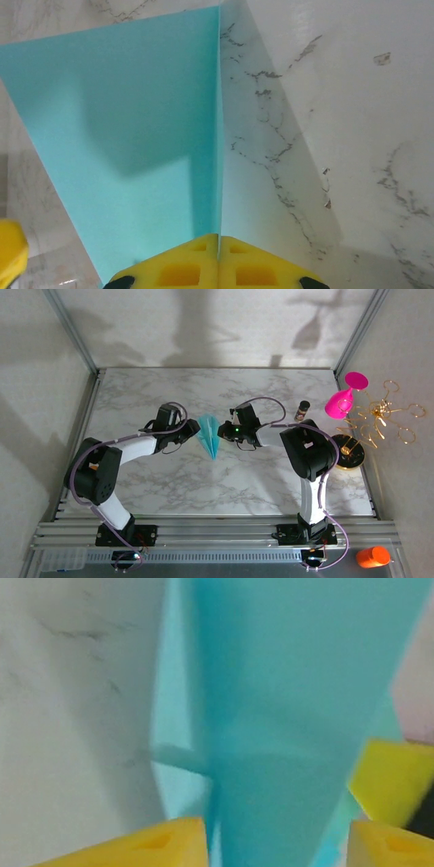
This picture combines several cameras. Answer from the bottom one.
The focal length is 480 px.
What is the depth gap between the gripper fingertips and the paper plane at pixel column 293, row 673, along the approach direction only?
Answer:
Approx. 5.8 cm.
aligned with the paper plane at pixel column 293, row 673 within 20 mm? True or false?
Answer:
True
